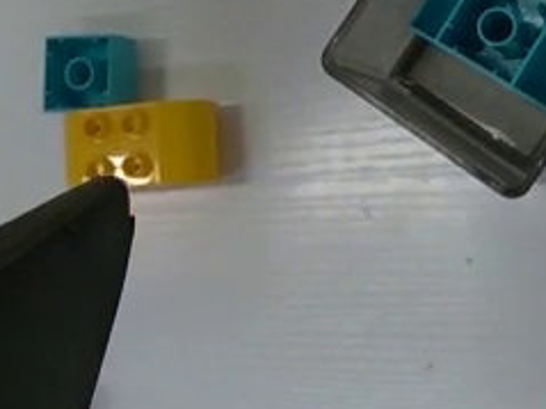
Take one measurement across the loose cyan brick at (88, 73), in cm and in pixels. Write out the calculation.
Physical size ≈ 3.8 cm
Edge pixels: (44, 73), (138, 73)
Size in pixels = 138 - 44 = 94 px
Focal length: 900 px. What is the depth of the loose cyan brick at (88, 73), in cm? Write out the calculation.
Distance = focal length * physical size / size in pixels = 900 * 3.8 / 94 = 36.4 cm
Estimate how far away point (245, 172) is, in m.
0.365
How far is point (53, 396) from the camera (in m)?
0.118
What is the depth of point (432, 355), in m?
0.340
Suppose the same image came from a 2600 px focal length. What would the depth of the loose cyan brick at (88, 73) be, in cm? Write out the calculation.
Distance = focal length * physical size / size in pixels = 2600 * 3.8 / 94 = 105.1 cm
